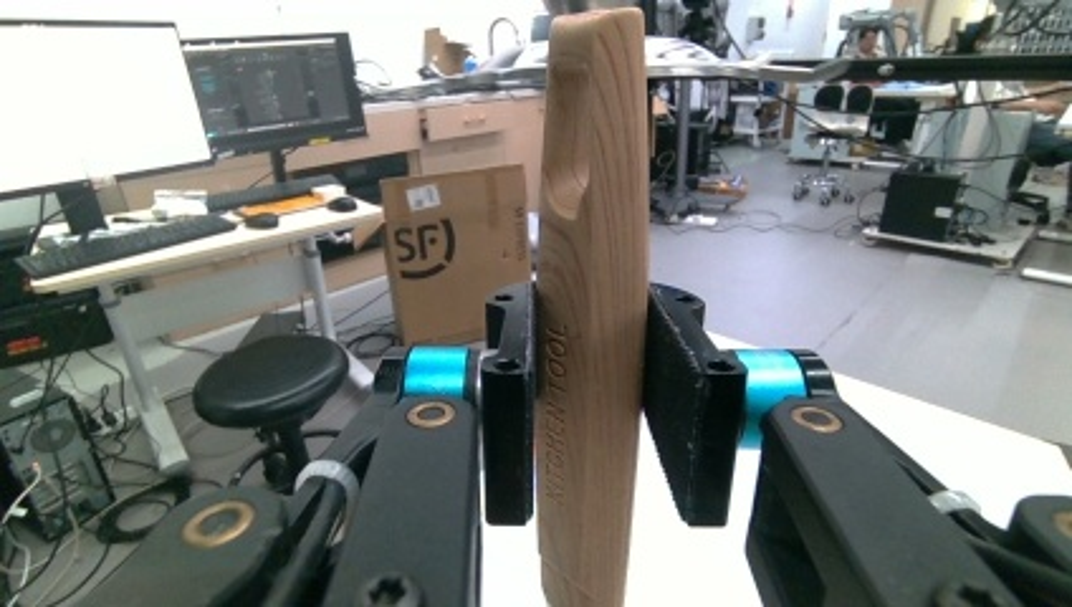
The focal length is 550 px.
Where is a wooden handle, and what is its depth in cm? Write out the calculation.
Pixel: (592, 198)
Endpoints: (539, 307), (645, 307)
Span in the image = 645 - 539 = 106 px
Actual span: about 1.8 cm
Depth = focal length * actual span / span in the image = 550 * 1.8 / 106 = 9.3 cm
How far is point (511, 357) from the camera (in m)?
0.081
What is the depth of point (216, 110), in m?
1.553
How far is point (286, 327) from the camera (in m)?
2.206
